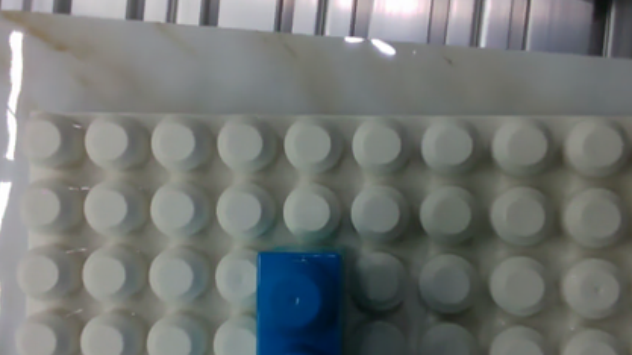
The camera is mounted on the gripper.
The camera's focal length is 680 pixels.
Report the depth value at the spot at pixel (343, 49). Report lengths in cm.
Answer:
approx. 35.9 cm
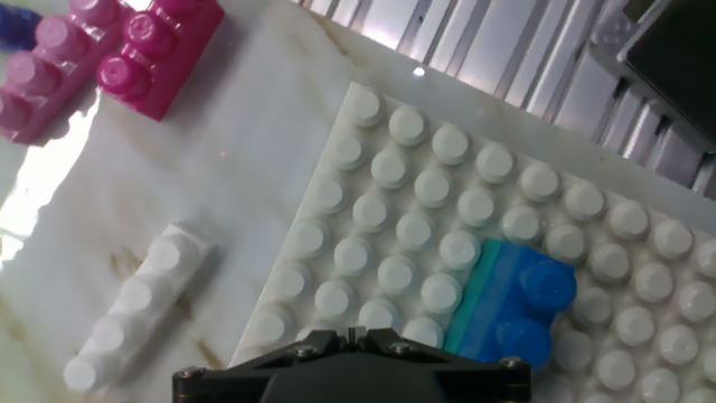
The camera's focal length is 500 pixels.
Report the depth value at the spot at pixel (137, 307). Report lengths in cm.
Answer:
approx. 33.0 cm
